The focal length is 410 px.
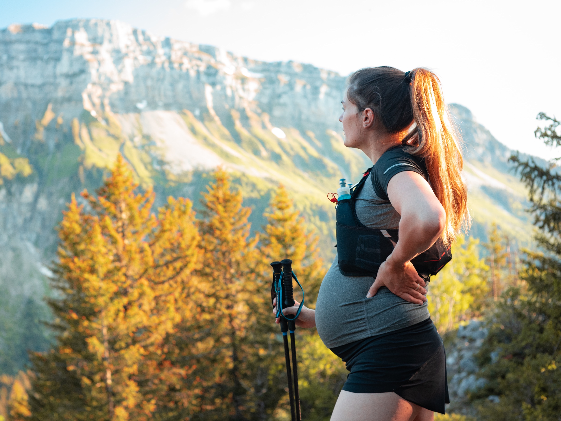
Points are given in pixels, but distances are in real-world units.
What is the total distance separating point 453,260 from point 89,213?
24816 millimetres

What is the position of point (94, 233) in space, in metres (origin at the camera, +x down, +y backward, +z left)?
(0.91, -16.61, 7.46)

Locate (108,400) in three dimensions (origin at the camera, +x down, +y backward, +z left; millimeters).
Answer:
(7366, -16030, 6660)

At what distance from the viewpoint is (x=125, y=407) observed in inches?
655

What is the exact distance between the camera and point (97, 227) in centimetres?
1702

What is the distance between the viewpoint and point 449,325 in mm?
27506

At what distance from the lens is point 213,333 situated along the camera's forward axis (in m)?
20.4

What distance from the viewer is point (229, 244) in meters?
23.3

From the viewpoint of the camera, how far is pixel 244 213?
82.7 ft

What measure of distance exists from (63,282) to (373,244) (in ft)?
79.1

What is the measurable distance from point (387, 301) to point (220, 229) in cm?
2240

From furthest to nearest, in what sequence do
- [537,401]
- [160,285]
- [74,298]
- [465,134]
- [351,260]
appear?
[160,285]
[74,298]
[537,401]
[465,134]
[351,260]

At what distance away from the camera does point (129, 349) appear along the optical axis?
53.9ft

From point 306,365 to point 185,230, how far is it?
13.4 metres

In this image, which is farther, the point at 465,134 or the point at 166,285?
the point at 166,285

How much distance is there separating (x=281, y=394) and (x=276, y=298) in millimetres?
20697

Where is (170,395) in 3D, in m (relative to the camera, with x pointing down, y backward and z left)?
(8.79, -19.62, 5.21)

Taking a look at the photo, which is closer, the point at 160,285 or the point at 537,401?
the point at 537,401

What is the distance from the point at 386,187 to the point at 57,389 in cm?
2186

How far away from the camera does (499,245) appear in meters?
44.8

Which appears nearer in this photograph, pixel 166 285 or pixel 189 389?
pixel 189 389

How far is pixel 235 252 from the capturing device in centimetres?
2321

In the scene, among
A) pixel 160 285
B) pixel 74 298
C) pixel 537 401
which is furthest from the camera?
pixel 160 285
